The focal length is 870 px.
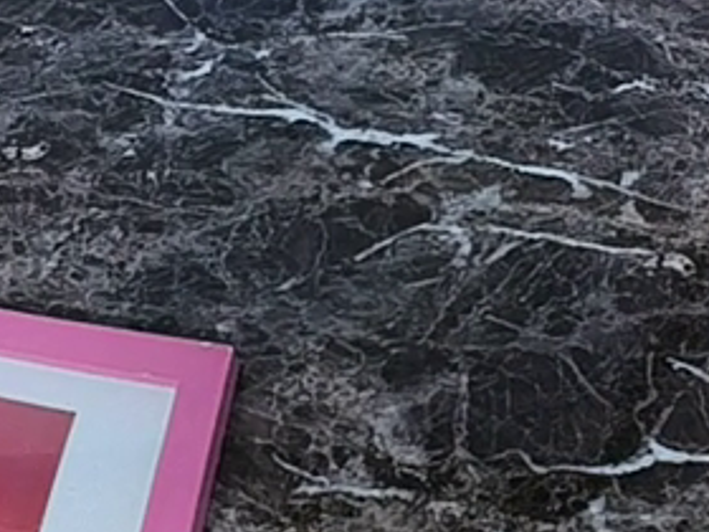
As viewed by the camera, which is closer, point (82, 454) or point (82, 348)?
point (82, 454)

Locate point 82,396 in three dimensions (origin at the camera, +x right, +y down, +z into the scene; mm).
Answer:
(-116, 56, 355)

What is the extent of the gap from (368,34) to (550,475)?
0.28 meters

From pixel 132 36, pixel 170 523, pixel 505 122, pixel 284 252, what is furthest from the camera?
pixel 132 36

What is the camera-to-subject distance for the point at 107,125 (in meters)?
0.47

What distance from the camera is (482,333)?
392 millimetres

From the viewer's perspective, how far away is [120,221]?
43.1 cm

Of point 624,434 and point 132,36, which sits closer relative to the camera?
point 624,434

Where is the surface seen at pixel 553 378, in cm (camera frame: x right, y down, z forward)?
(8.8, 5.1, 37.8)

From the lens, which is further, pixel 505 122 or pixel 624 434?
pixel 505 122

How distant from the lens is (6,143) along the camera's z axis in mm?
464

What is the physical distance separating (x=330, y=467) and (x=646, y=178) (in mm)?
225

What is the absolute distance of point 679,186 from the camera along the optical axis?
0.44m

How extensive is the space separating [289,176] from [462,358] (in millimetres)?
134

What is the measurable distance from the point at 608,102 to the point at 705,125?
0.189ft

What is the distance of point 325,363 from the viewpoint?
1.264 feet

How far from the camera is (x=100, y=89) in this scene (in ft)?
1.59

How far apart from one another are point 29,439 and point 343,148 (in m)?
0.22

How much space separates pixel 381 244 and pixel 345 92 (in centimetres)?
10.5

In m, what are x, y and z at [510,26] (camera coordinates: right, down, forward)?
(0.095, -0.145, 0.509)

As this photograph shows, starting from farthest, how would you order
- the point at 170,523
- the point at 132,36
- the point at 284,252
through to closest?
the point at 132,36
the point at 284,252
the point at 170,523

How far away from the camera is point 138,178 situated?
17.57 inches

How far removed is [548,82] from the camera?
0.48m
